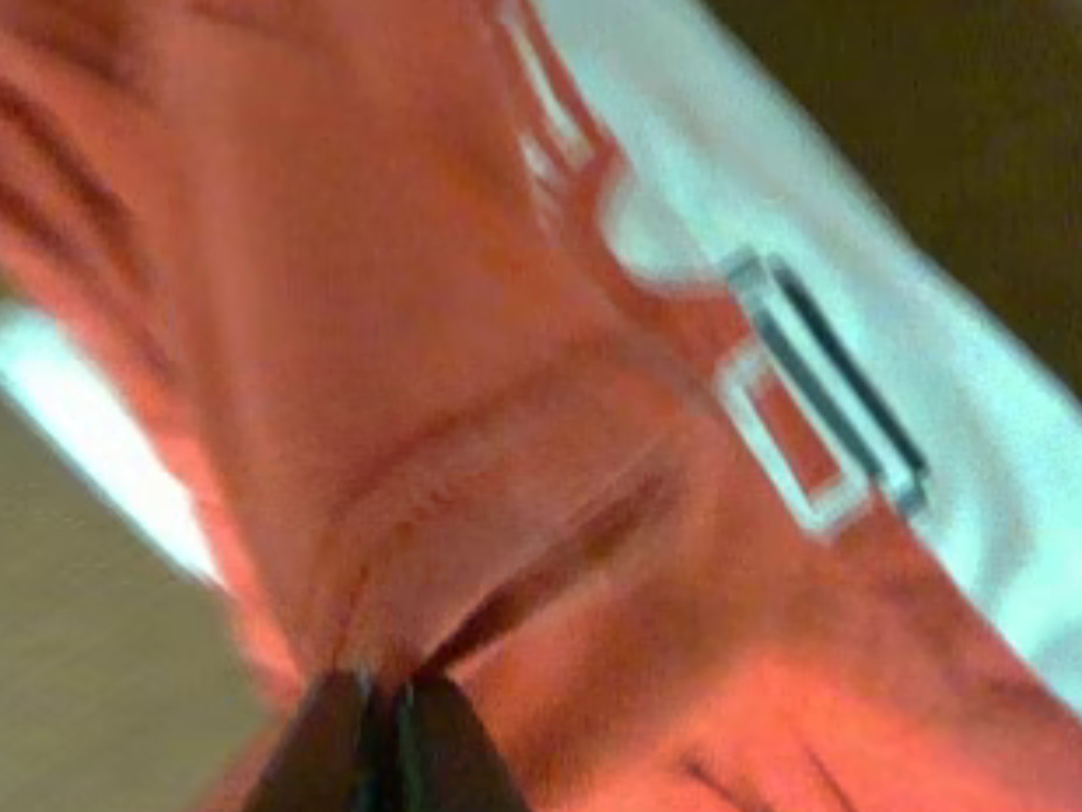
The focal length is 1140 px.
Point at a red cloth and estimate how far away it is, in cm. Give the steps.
Pixel: (194, 68)
Edges: (264, 679), (741, 318)
Size in pixels = √((741 - 264)² + (679 - 318)²) = 598 px
Physical size ≈ 16.7 cm
Depth = focal length × physical size / size in pixels = 1140 × 16.7 / 598 = 31.8 cm
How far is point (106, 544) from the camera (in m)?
0.33
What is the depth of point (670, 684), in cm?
28.9
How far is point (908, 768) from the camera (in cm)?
28.8
